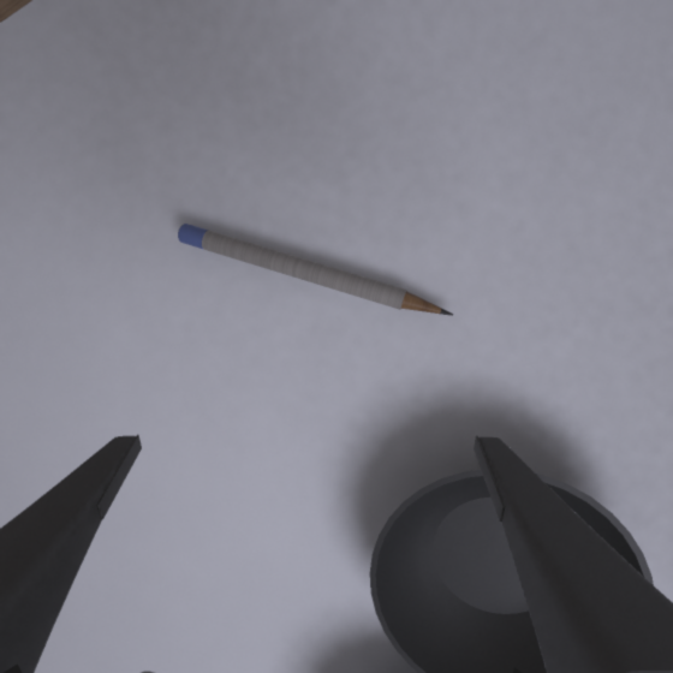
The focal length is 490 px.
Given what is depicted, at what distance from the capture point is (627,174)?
215mm

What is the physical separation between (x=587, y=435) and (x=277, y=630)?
0.701 feet

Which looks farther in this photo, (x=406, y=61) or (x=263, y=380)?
(x=263, y=380)

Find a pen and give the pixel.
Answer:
(305,269)

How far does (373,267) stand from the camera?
0.247 metres

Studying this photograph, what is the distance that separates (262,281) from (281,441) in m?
0.089

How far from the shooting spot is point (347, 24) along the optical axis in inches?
9.05

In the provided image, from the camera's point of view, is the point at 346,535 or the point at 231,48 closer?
the point at 231,48

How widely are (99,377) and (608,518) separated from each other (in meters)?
0.277

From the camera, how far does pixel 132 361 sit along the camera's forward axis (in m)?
0.289

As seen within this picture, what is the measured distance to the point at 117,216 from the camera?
275mm

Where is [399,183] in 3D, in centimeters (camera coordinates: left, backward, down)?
(-3.0, -23.7, -7.4)

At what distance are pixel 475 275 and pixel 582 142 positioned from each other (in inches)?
2.85

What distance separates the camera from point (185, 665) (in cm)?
32.2

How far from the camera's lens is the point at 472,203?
9.11 inches

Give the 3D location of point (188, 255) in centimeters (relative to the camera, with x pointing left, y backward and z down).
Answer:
(8.1, -26.9, -4.4)

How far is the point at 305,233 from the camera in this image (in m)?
0.252

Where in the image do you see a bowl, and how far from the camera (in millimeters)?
(466,578), 262 millimeters

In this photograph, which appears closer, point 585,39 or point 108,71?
point 585,39
